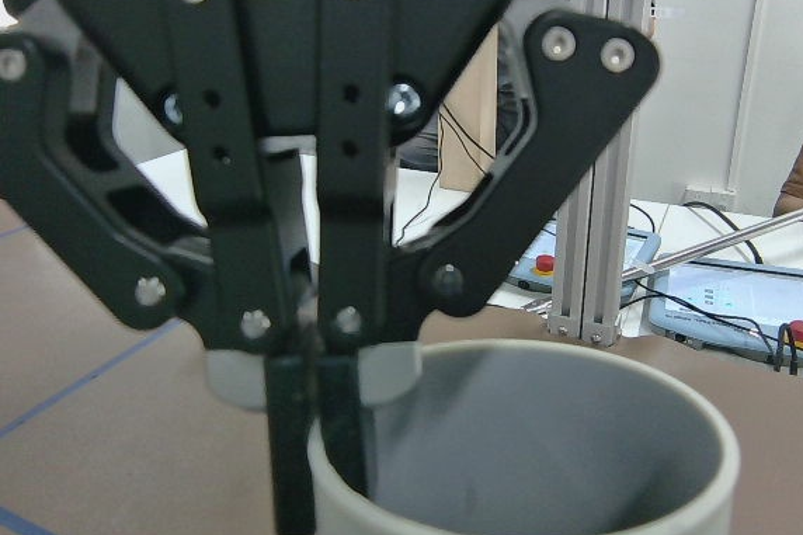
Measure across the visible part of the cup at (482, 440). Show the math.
Actual span ~ 8.2 cm
Edges: (310, 440), (736, 440)
Apparent span = 736 - 310 = 426 px
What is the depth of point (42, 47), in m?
0.115
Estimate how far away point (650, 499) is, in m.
0.150
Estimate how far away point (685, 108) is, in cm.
239.1
